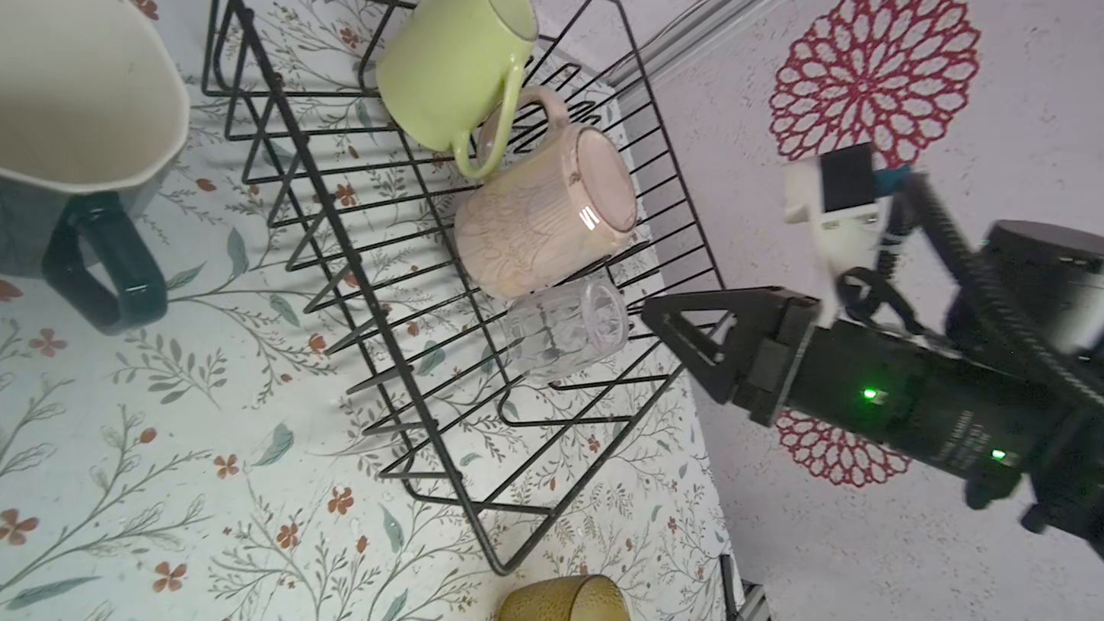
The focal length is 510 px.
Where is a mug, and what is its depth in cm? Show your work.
Location: (451, 66)
Endpoints: (409, 16), (518, 95)
Size in the image = √((518 - 409)² + (95 - 16)²) = 135 px
True size ≈ 8.9 cm
Depth = focal length × true size / size in the image = 510 × 8.9 / 135 = 33.6 cm
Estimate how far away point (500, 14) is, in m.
0.33
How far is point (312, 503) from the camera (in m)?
0.30
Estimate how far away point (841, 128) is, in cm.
63.3
